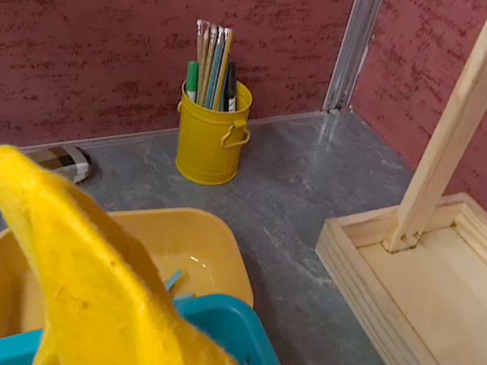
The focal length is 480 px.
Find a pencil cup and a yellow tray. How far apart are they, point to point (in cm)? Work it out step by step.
Pencil cup: pixel (215, 134), depth ≈ 62.3 cm
Yellow tray: pixel (187, 240), depth ≈ 54.9 cm
Gap in the image plane ≈ 12.5 cm
Depth gap = 62.3 - 54.9 = 7.4 cm
Straight-line distance = sqrt(gap in the image plane^2 + depth gap^2) = sqrt(12.5^2 + 7.4^2) = 14.5 cm
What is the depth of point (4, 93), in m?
0.674
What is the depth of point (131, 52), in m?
0.718
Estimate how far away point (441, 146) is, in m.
0.528
